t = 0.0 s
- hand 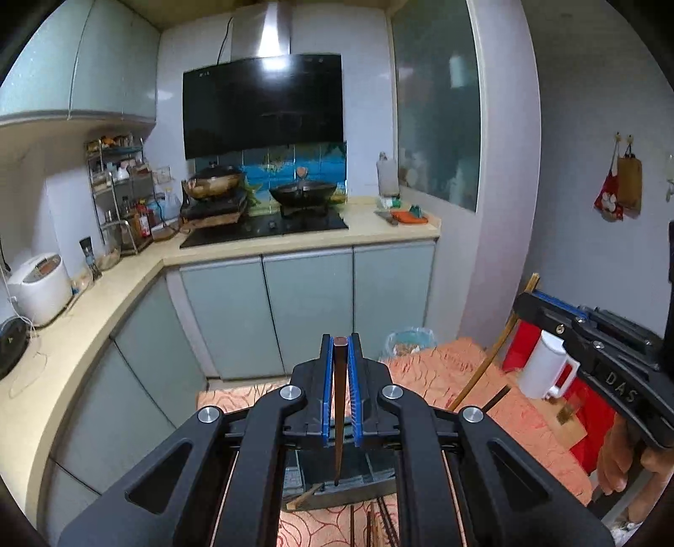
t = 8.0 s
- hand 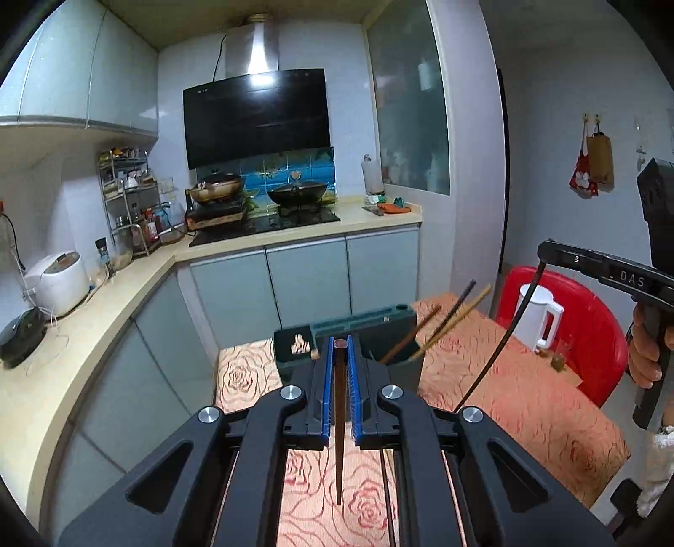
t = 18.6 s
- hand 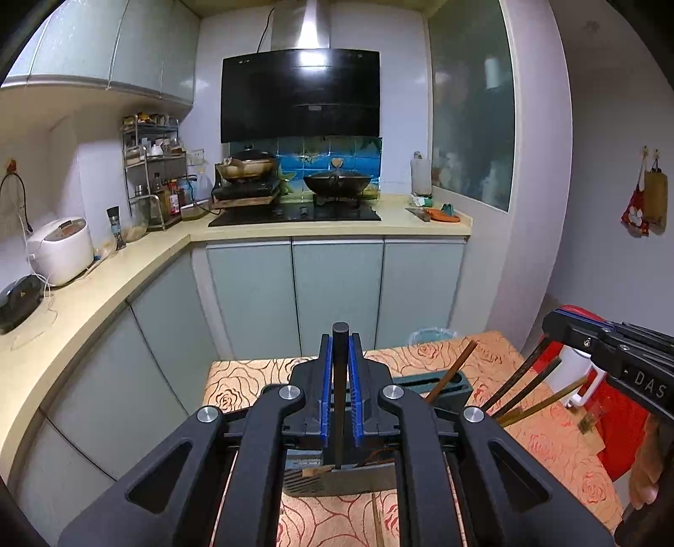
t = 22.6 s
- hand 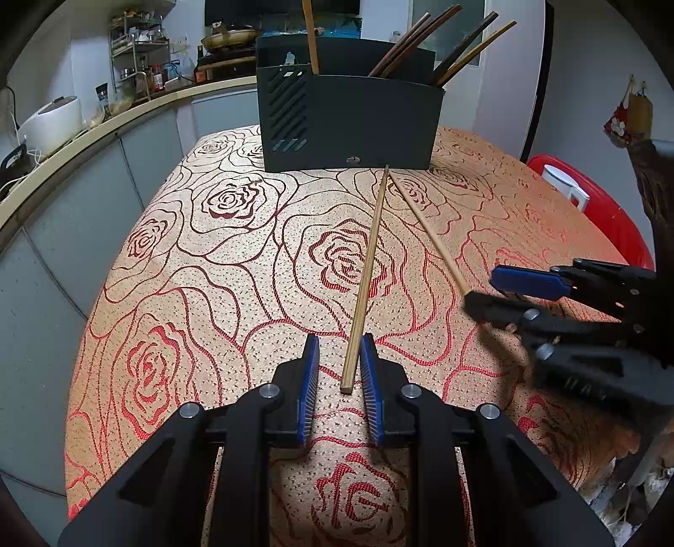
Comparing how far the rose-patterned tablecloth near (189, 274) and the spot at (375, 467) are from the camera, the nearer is the spot at (375, 467).
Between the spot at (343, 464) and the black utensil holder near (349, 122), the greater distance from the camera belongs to the black utensil holder near (349, 122).
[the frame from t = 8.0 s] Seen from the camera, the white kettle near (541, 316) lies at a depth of 0.659 meters.
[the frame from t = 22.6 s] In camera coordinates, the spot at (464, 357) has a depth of 0.128 meters.
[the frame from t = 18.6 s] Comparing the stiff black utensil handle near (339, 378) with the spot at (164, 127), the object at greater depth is the spot at (164, 127).
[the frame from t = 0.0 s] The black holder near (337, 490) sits 0.221 meters from the camera.
